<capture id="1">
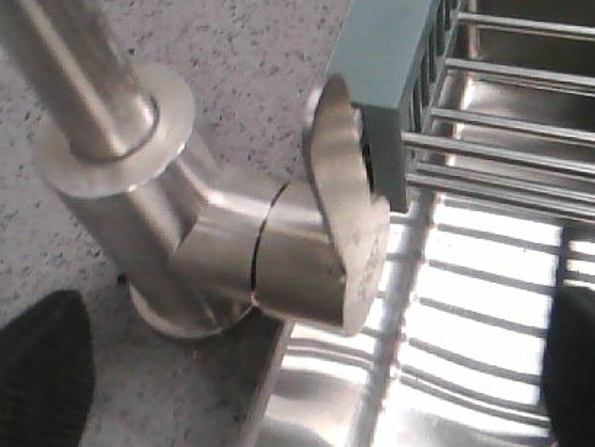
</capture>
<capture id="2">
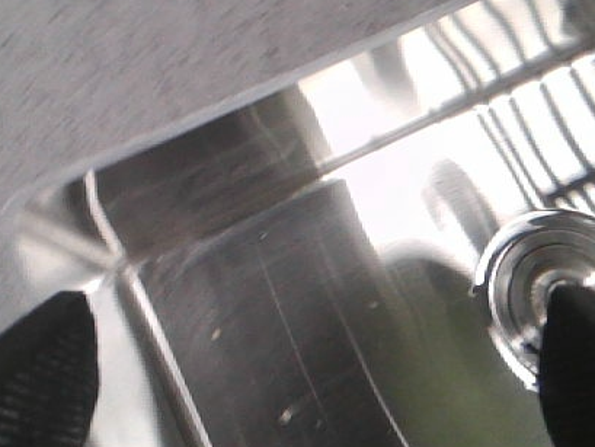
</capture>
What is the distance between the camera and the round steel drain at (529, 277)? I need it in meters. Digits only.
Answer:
0.507
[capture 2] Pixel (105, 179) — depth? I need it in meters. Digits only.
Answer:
0.335
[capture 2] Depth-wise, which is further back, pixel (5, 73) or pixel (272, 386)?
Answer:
pixel (272, 386)
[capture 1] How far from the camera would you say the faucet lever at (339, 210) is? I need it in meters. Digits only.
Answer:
0.179
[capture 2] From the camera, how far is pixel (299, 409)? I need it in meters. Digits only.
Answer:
0.438
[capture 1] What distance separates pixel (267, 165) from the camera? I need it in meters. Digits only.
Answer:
0.287
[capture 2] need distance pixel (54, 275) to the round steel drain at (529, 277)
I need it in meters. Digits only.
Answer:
0.325
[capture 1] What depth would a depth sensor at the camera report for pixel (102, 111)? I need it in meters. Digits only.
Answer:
0.174
